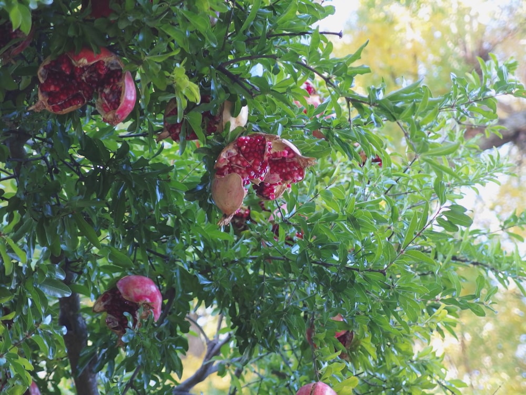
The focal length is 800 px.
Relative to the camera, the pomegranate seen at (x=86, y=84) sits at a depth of 94 cm.
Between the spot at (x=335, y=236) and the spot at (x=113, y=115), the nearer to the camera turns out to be the spot at (x=113, y=115).
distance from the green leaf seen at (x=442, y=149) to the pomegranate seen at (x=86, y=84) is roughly 42 cm
